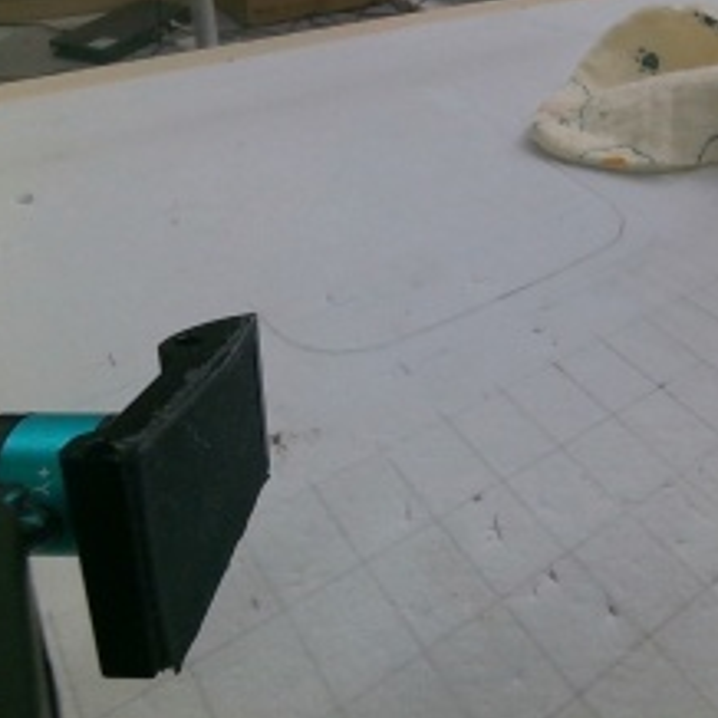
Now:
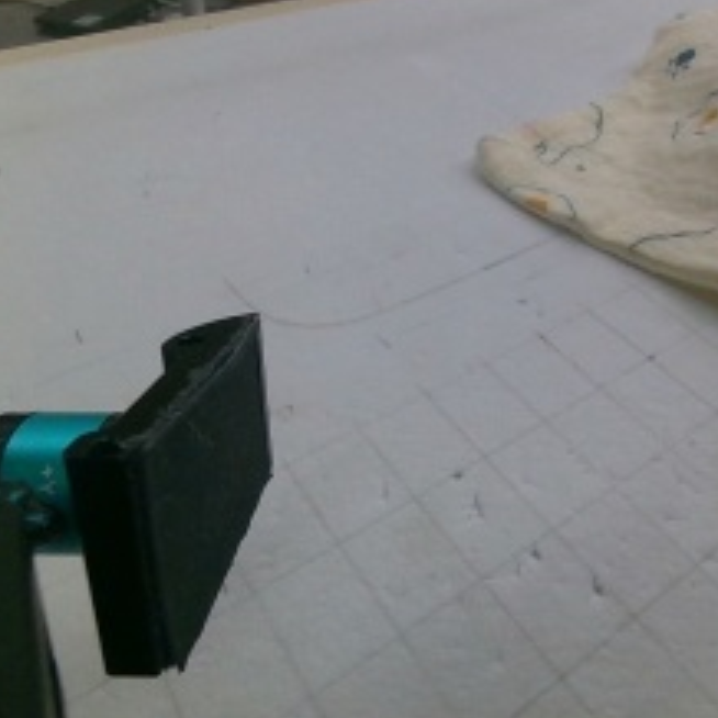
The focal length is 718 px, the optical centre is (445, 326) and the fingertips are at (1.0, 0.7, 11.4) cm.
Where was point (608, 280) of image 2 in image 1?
[620, 310]
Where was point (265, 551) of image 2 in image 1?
[294, 569]
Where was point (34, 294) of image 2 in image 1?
[69, 319]
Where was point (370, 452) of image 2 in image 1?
[393, 475]
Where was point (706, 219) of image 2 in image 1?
[716, 251]
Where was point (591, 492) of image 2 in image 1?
[604, 516]
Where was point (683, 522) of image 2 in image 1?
[693, 545]
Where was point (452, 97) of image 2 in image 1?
[467, 129]
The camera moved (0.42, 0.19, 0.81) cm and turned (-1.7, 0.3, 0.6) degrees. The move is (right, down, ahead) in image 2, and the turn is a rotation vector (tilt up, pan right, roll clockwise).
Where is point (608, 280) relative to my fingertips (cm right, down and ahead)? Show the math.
Same point in image 1: (620, 310)
Lens distortion: small
With the camera's turn undone = (620, 310) rotated by (1.7, -0.3, -0.6) degrees = (616, 287)
Disparity in x = 616 - 608 = 8 px, too small to triangulate
Estimated depth ≈ 22.3 cm
Right of the camera = (x - centre x) · depth / focal length = (608 - 445) · 22.3 / 718 = 5.1 cm
Down from the camera = (y - centre y) · depth / focal length = (280 - 326) · 22.3 / 718 = -1.4 cm
From the fingertips = (right, down, depth) - fingertips = (5.1, -1.4, 22.3) - (1.0, 0.7, 11.4) = (4.1, -2.1, 10.9) cm
If I closed now, would that point be between the fingertips? no
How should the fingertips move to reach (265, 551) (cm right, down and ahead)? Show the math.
Same point in image 1: (294, 569)
Lens distortion: small
With the camera's turn undone = (294, 569) rotated by (1.7, -0.3, -0.6) degrees = (294, 547)
Disparity in x = 294 - 265 = 29 px
Pixels from centre = 294 - 445 = -151 px
Depth = (focal length · move right - pixels from centre · move ahead) / disparity = (718 · 0.42 - (-151) · 0.81) / 29 = (301.56 - (-122.31)) / 29 = 423.87 / 29 = 14.6 cm
Right of the camera = (x - centre x) · depth / focal length = (265 - 445) · 14.6 / 718 = -3.7 cm
Down from the camera = (y - centre y) · depth / focal length = (551 - 326) · 14.6 / 718 = 4.6 cm
From the fingertips = (right, down, depth) - fingertips = (-3.7, 4.6, 14.6) - (1.0, 0.7, 11.4) = (-4.7, 3.9, 3.2) cm
If I closed now, would that point be between the fingertips? no
